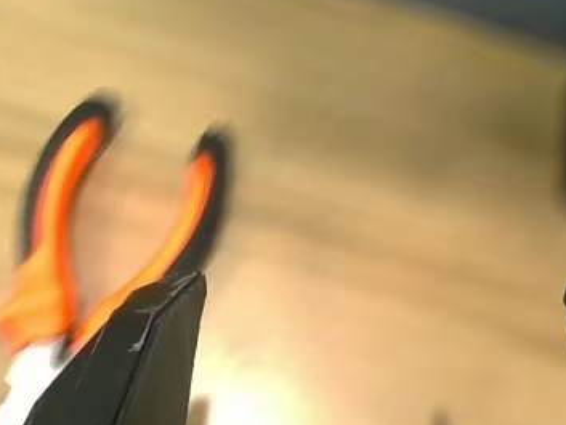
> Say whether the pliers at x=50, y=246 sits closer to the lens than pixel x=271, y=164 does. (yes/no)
yes
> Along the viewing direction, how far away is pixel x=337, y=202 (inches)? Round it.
around 9 in
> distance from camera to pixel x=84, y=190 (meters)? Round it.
around 0.23 m
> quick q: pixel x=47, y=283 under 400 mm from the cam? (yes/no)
yes
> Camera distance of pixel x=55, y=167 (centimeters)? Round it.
around 21 cm
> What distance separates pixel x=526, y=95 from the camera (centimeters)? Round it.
around 27 cm
